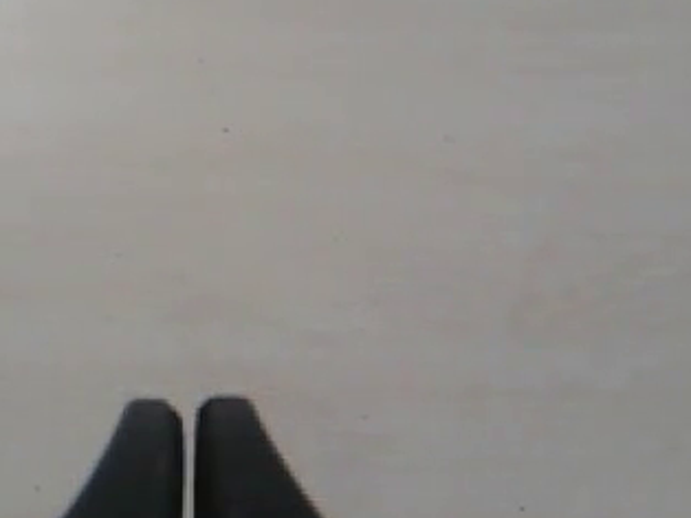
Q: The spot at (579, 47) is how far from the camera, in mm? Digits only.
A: 571
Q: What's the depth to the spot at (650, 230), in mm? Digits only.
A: 452
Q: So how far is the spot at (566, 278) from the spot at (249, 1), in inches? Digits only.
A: 10.5
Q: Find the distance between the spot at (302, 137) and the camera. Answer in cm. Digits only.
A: 49.2
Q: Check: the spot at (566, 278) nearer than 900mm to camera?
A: Yep.
